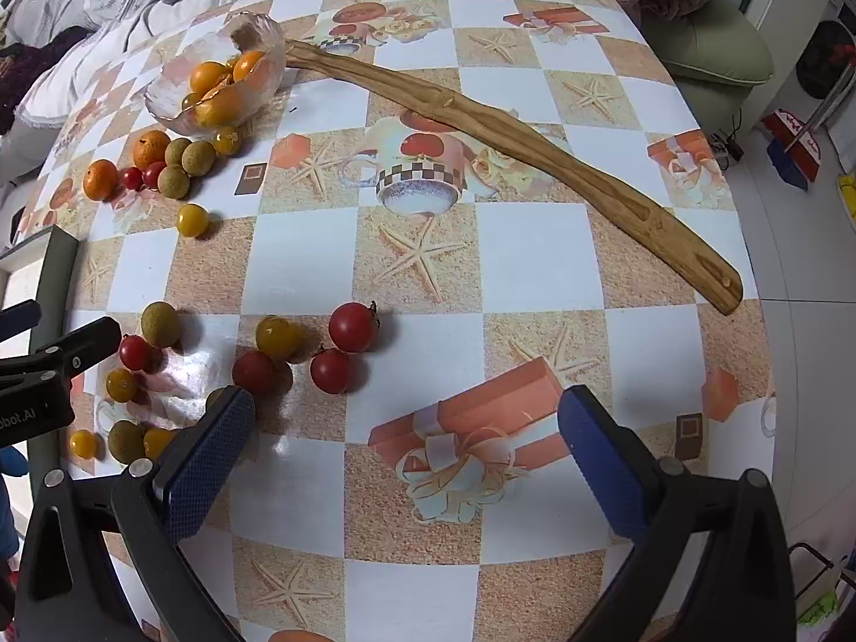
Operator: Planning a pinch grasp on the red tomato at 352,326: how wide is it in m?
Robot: 0.023
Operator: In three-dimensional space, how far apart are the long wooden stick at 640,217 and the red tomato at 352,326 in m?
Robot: 0.167
